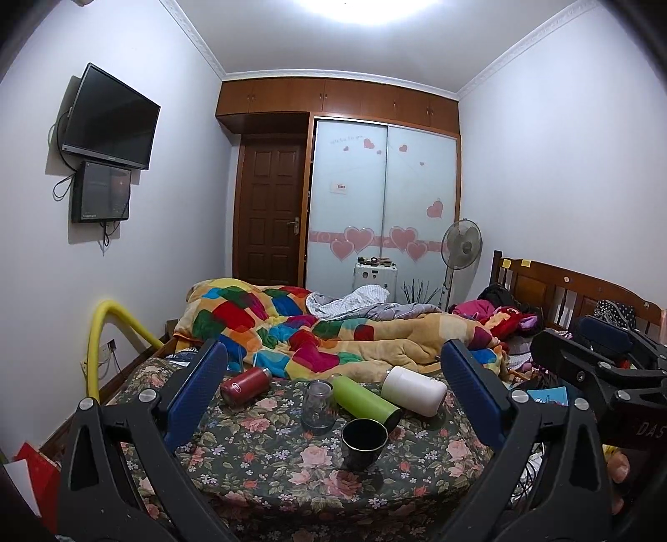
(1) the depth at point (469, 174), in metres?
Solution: Around 2.081 m.
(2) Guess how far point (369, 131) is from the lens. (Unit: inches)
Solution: 86.2 in.
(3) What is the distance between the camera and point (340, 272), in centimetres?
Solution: That's 241.1 cm.
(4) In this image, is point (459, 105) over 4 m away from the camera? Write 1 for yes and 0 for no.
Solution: 0
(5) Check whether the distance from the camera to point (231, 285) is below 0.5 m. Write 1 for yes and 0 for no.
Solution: 0
